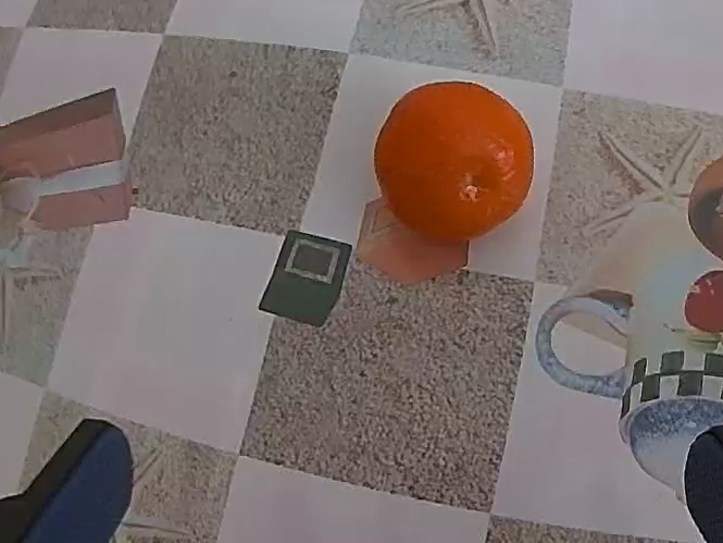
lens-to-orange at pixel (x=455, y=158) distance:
156 mm
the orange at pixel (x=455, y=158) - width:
39 mm
